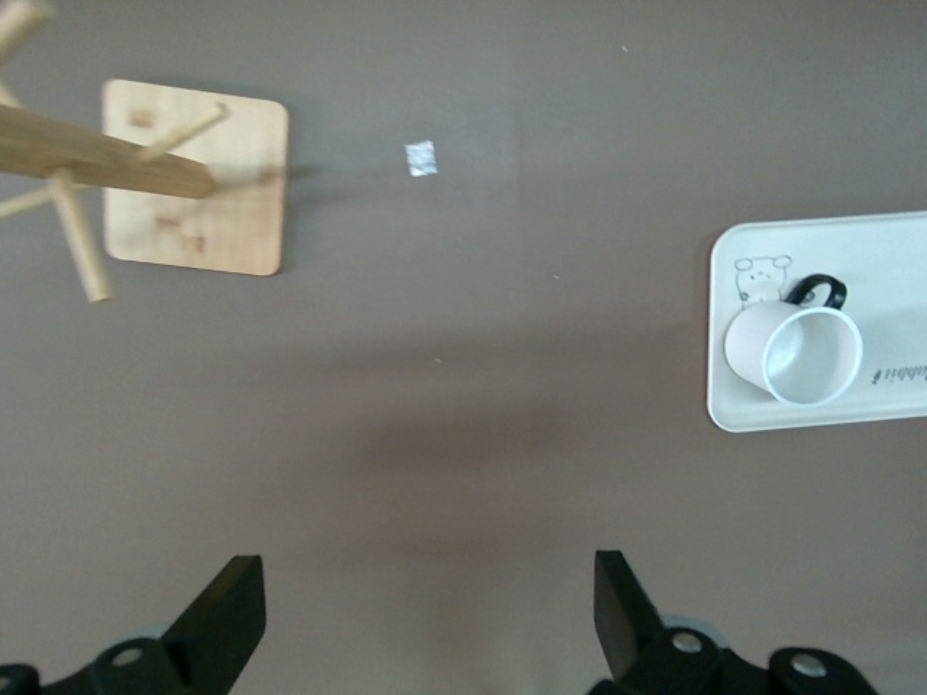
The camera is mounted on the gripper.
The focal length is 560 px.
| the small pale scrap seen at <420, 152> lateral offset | left by 0.035 meters |
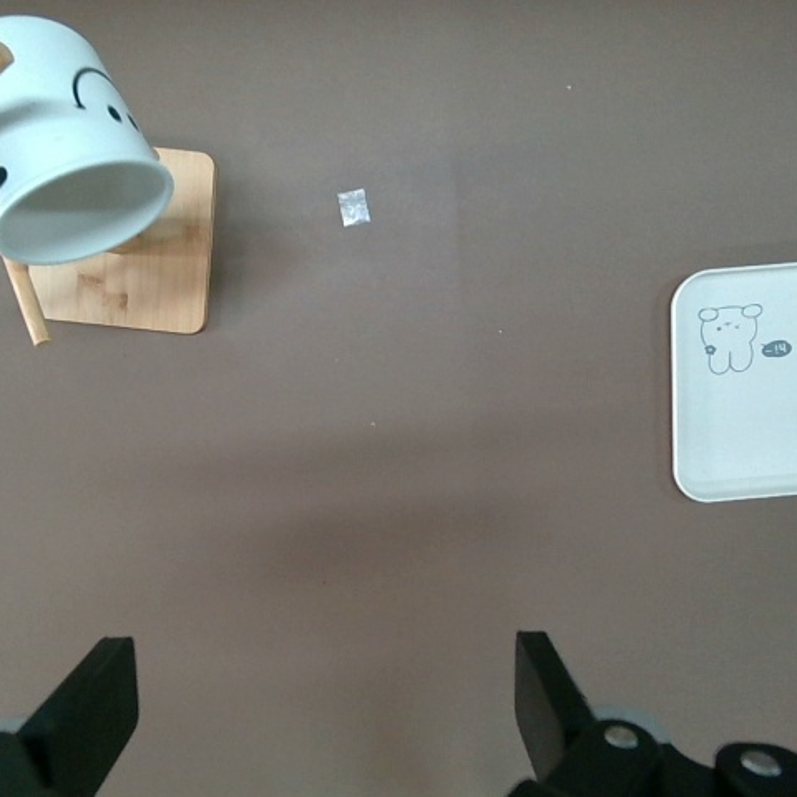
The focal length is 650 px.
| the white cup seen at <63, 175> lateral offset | left by 0.130 meters |
